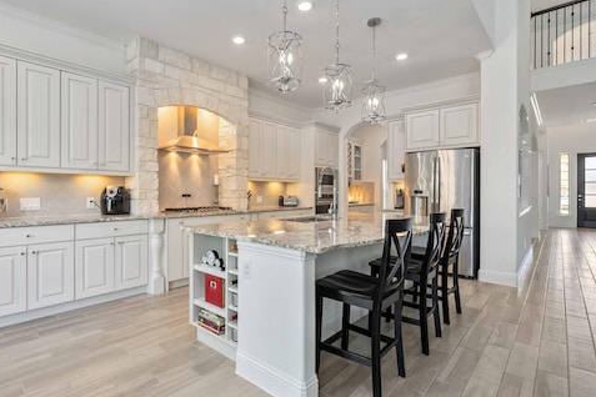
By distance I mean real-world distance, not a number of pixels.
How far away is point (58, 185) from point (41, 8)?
6.10 feet

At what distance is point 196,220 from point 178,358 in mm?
2146

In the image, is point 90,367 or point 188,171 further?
point 188,171

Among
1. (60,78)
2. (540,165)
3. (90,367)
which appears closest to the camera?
(90,367)

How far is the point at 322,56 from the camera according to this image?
4543mm

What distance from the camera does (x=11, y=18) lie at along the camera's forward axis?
3.13 metres

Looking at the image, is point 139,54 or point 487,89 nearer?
point 139,54

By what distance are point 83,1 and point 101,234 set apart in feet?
7.70

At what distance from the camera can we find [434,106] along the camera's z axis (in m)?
4.96

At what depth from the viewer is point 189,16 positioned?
3413mm

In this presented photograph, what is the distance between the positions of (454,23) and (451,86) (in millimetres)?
2150

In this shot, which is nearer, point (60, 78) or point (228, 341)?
point (228, 341)

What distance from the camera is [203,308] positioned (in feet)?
8.57

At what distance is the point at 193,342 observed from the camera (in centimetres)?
255

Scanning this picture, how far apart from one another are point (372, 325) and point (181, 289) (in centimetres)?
282

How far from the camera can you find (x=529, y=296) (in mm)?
3982

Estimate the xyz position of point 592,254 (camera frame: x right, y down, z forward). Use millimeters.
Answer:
(5368, 1014, 6604)

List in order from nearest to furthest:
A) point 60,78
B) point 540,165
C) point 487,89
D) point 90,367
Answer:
point 90,367, point 60,78, point 487,89, point 540,165

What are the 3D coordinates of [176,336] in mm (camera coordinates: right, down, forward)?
(-1012, 1138, 2645)

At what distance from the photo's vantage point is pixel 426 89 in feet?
19.7

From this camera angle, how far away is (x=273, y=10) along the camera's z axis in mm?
3349

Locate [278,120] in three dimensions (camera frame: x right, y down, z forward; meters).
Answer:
(-0.40, -1.43, 5.96)

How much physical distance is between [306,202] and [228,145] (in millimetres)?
2081
